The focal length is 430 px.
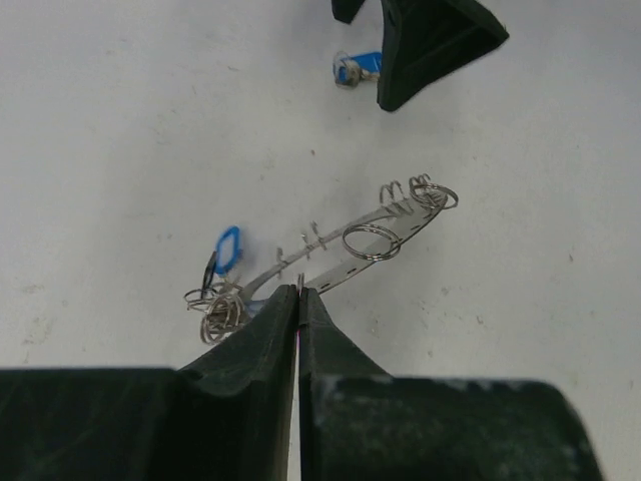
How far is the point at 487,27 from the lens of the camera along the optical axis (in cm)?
22.0

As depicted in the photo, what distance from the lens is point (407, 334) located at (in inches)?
12.75

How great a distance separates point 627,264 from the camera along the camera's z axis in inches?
13.39

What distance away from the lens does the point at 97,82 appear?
0.358 metres

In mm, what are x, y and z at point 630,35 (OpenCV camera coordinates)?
(272, -179, 382)

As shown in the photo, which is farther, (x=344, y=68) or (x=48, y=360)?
(x=344, y=68)

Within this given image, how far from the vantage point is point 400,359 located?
320 mm

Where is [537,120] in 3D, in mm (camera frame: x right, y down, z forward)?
(180, -100, 362)

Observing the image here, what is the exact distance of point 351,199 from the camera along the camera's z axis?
0.344 meters

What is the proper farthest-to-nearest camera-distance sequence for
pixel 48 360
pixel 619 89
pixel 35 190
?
pixel 619 89 → pixel 35 190 → pixel 48 360

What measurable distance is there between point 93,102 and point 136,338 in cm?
19.7

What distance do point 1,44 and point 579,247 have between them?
50.6 cm

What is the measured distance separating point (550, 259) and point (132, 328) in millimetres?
324

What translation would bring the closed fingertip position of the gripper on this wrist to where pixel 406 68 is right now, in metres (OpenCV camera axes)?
(0.055, -0.114, 0.092)

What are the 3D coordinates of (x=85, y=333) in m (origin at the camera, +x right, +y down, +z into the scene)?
(-0.175, 0.069, 0.317)

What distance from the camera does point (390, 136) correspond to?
355 mm

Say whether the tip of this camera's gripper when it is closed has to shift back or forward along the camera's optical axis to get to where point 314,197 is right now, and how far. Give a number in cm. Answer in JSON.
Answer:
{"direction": "forward", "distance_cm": 19.4}

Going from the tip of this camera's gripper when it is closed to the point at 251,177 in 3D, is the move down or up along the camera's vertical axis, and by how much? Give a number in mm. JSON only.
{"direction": "up", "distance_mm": 68}

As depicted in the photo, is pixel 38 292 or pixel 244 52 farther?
pixel 244 52

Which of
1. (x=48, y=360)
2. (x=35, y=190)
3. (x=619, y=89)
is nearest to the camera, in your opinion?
(x=48, y=360)

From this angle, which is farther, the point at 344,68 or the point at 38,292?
the point at 344,68

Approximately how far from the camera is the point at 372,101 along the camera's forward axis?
0.361m

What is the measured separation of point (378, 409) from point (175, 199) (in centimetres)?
33.3

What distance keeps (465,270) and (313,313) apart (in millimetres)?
248

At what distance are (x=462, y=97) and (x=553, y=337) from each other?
20.4cm

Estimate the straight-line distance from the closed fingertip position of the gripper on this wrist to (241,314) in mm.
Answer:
184

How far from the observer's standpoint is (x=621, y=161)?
1.173 ft
